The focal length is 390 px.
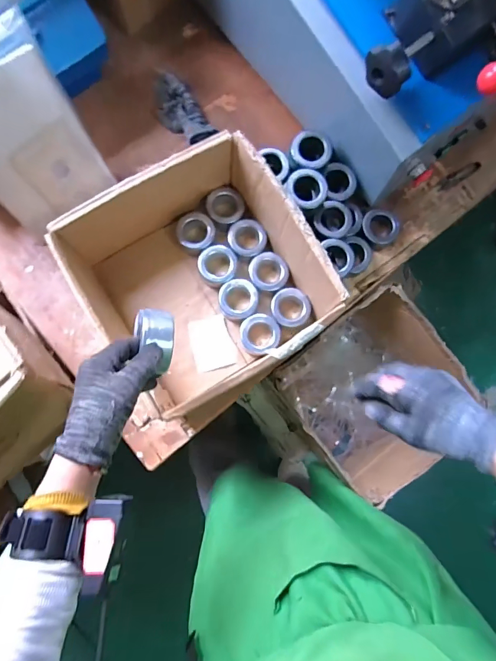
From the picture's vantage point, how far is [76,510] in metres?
0.33

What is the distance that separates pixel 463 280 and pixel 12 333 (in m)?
1.47

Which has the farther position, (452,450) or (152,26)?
(152,26)

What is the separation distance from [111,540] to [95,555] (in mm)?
16

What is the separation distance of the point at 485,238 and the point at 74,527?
5.008 feet

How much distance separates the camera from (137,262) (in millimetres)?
711

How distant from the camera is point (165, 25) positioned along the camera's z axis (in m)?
0.77

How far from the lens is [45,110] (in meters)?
0.58

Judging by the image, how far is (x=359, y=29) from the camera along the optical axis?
552 millimetres

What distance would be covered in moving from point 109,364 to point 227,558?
13.84 inches

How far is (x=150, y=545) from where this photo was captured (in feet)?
3.78

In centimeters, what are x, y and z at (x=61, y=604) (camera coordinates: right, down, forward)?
(-14.6, 21.5, 30.6)

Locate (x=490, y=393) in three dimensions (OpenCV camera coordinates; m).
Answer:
(0.898, 0.235, 1.441)

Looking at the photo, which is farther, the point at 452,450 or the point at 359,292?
the point at 359,292

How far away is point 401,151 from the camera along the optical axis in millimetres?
580

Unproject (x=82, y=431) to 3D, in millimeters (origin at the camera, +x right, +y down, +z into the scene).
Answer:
(-145, 89, 343)

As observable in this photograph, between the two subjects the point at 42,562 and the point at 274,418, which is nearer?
the point at 42,562

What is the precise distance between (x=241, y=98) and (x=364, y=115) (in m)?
0.31

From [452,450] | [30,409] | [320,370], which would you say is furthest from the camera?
[320,370]

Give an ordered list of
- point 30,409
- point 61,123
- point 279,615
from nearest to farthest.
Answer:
point 279,615
point 30,409
point 61,123

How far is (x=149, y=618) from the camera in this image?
1072mm

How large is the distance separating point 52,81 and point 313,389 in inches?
31.48

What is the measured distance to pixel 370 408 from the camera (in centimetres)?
40.8
